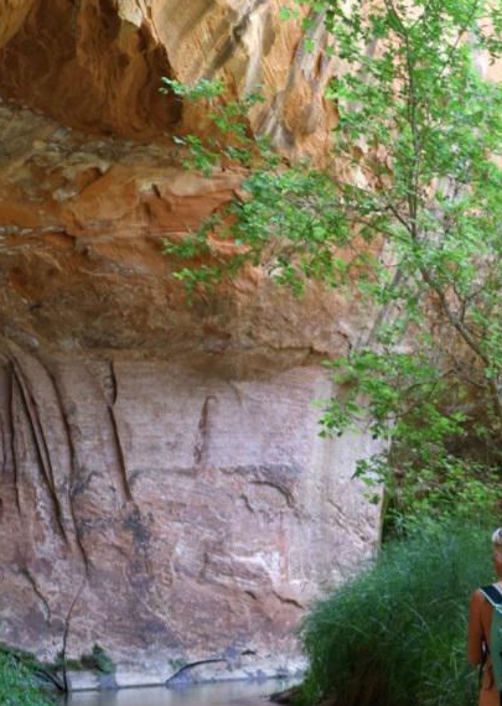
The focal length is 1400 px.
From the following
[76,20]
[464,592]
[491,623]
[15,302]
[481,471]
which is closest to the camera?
[491,623]

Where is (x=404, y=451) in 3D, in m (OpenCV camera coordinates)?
(1.29, 0.83, 11.83)

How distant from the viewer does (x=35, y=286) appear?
15.8 metres

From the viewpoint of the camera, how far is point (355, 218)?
9.90 m

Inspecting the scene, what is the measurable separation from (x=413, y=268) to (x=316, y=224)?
0.85 meters

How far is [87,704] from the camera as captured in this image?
13.5 metres

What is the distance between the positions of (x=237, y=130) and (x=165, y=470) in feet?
22.5

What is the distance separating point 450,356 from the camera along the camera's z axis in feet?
31.8

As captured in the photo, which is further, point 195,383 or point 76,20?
point 195,383

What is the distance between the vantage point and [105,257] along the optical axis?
15471mm

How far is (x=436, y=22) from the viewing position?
9192 mm

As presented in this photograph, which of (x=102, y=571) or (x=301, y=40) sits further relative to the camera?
(x=102, y=571)

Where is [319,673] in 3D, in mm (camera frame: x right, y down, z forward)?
(508, 2397, 10523)

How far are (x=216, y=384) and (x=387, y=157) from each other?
22.4 feet

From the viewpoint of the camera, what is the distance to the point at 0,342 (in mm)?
16299

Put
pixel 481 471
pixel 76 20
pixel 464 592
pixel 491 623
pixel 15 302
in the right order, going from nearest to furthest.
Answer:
pixel 491 623
pixel 464 592
pixel 481 471
pixel 76 20
pixel 15 302

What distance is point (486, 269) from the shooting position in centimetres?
1055

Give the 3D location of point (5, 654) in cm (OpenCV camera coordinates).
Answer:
(-246, 303, 1399)

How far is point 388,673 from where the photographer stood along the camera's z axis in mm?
9294

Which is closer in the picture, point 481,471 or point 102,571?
point 481,471

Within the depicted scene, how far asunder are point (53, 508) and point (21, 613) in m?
1.29

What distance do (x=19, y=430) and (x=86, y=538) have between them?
1496 mm

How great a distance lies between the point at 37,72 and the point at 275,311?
4598 mm
